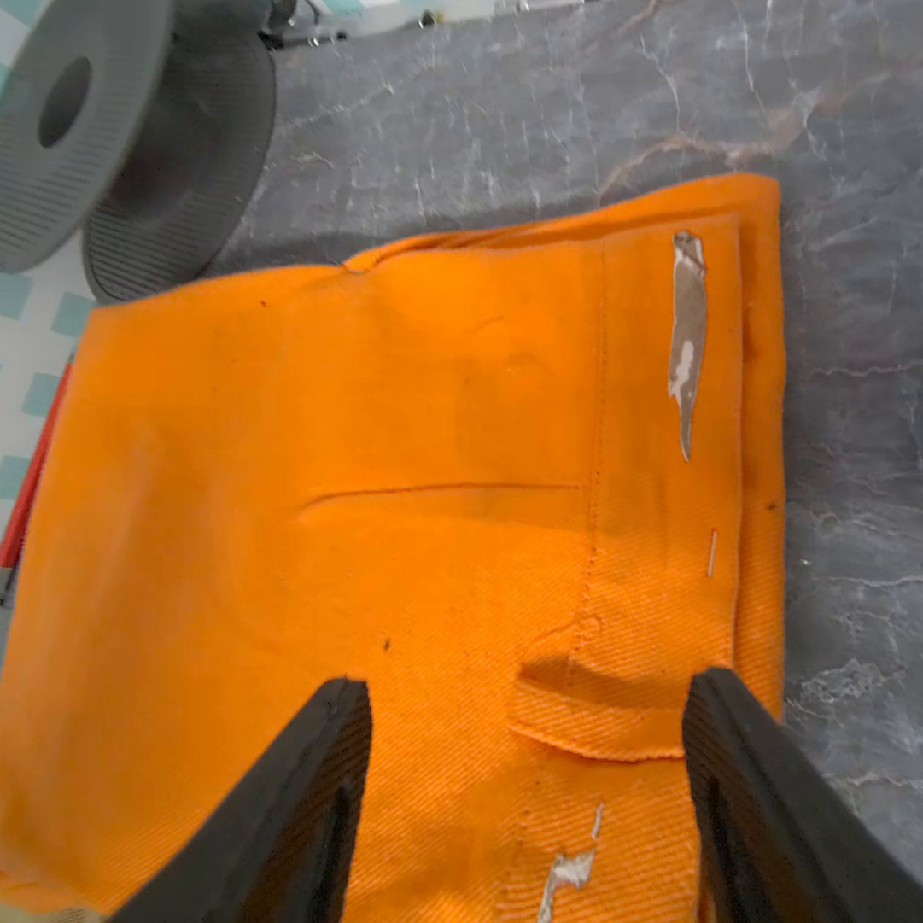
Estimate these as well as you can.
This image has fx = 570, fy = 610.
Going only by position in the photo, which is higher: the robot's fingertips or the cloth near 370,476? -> the cloth near 370,476
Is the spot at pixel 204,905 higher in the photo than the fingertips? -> no
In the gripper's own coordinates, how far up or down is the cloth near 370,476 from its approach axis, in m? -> down 0.026 m
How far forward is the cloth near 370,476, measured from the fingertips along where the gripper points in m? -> 0.109 m
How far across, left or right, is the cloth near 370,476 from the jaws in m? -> left 0.057 m
